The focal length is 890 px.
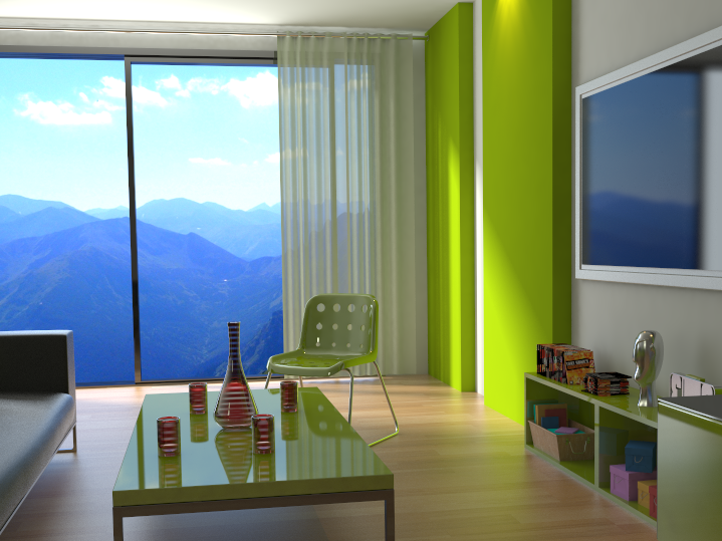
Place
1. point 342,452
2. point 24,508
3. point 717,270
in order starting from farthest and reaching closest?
point 24,508 → point 717,270 → point 342,452

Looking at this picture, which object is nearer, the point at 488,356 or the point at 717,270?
the point at 717,270

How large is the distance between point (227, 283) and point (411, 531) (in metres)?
9.93

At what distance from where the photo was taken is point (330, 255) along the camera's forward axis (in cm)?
668

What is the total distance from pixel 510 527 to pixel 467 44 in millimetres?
3786

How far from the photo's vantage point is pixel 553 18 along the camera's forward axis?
4.49 metres

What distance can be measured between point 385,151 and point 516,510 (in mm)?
3872

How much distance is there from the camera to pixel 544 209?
4613 mm

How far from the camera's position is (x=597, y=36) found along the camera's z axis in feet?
13.8

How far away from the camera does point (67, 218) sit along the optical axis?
40.3ft

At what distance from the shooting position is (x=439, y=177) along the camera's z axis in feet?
21.6

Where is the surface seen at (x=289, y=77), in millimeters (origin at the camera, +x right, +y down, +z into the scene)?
(-524, -1414, 6600)

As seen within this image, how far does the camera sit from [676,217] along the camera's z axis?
11.5ft

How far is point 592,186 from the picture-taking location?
13.8 ft

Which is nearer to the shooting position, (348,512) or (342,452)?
(342,452)

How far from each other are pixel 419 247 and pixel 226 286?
6.35 metres

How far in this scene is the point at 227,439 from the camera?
10.2 feet

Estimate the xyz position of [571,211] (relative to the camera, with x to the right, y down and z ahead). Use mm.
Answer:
(1066, -298, 4531)

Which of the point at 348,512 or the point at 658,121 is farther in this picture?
the point at 658,121

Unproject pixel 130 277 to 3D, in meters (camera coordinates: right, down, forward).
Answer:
(-3.26, 0.10, 12.55)

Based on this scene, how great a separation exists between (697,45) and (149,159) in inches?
401

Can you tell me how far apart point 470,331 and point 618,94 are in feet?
8.19

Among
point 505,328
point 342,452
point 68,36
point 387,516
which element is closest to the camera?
point 387,516
